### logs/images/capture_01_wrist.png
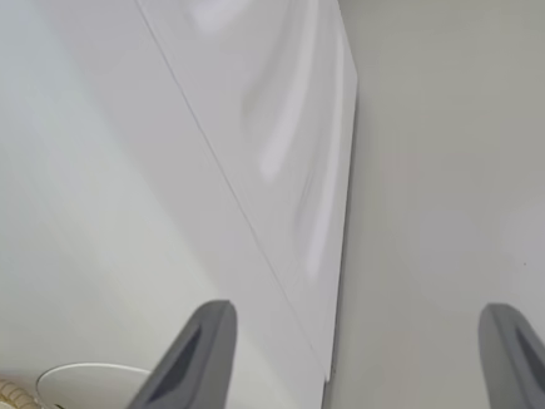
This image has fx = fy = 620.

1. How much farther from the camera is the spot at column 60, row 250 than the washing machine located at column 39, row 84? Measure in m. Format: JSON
{"estimate_m": 0.063}
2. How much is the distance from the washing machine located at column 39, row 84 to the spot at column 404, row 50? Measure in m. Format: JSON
{"estimate_m": 0.601}
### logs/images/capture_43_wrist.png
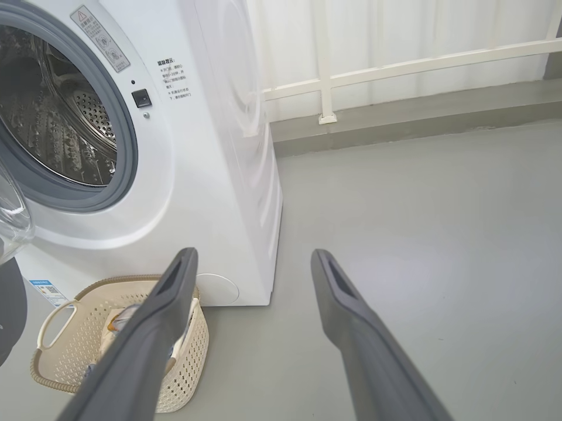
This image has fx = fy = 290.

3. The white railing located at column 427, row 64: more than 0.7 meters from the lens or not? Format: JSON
{"estimate": true}
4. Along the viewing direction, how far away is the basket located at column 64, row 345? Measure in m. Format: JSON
{"estimate_m": 0.489}
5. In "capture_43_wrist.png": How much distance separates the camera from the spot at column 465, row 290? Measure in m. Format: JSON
{"estimate_m": 0.595}
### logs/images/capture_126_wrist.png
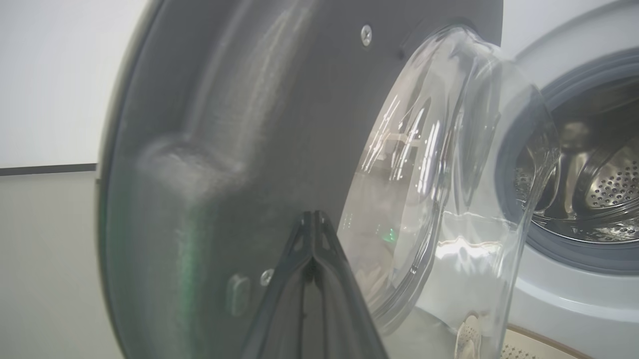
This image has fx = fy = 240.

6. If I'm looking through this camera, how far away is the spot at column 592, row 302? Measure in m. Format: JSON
{"estimate_m": 0.416}
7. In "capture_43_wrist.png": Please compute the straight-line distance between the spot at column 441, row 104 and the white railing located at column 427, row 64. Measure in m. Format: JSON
{"estimate_m": 0.162}
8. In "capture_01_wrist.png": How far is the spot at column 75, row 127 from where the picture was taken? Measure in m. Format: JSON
{"estimate_m": 0.234}
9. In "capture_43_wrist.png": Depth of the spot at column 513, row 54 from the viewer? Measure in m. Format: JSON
{"estimate_m": 1.120}
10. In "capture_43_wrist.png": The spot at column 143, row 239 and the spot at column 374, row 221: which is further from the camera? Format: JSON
{"estimate": "spot at column 374, row 221"}
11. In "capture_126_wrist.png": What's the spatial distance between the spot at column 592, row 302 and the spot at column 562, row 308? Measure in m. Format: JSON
{"estimate_m": 0.051}
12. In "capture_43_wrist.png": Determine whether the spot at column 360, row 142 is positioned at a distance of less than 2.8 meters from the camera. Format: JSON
{"estimate": true}
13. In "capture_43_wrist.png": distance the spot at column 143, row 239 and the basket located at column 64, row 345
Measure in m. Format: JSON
{"estimate_m": 0.266}
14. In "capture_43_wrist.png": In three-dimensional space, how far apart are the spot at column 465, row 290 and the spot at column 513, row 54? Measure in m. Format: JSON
{"estimate_m": 0.994}
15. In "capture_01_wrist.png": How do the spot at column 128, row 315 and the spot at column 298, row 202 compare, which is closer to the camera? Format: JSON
{"estimate": "spot at column 128, row 315"}
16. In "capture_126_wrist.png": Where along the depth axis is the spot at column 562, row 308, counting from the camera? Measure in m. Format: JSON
{"estimate_m": 0.432}
